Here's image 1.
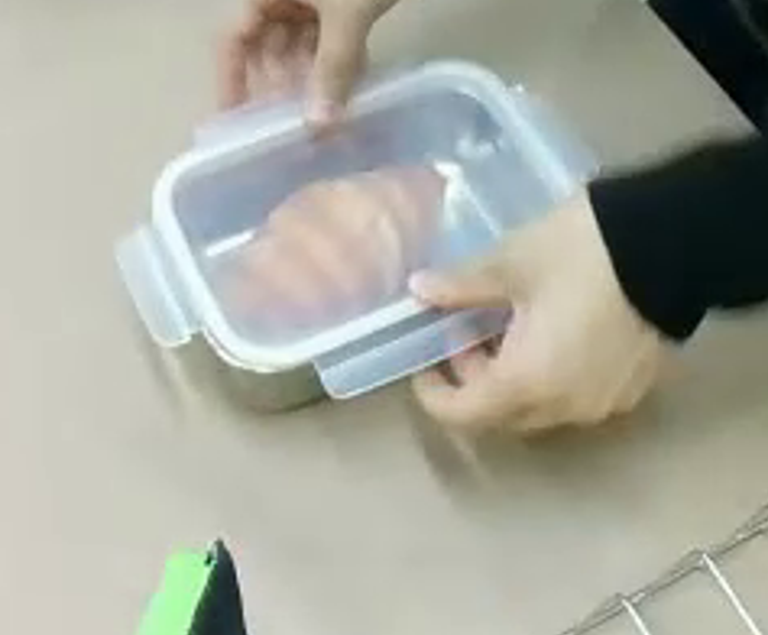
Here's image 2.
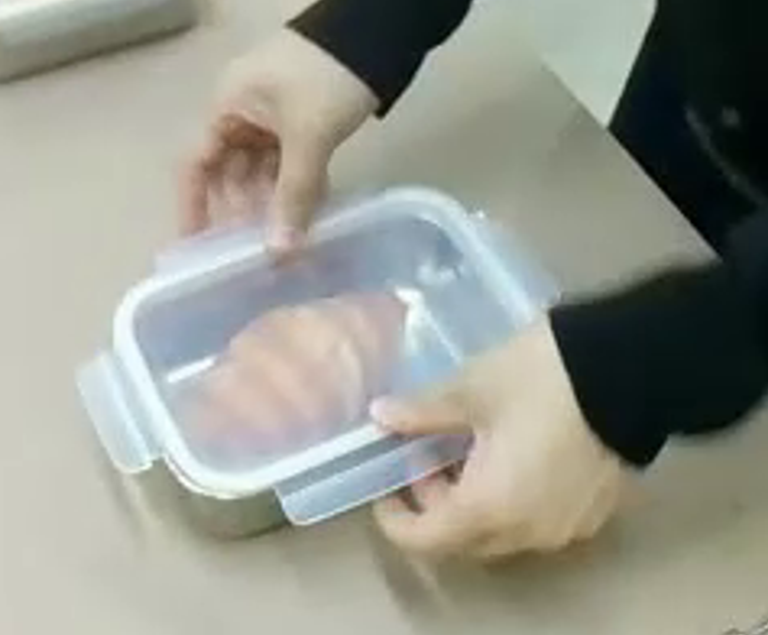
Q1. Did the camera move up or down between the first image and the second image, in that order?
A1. up

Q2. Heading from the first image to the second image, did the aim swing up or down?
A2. up

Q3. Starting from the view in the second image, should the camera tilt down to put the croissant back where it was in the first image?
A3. yes

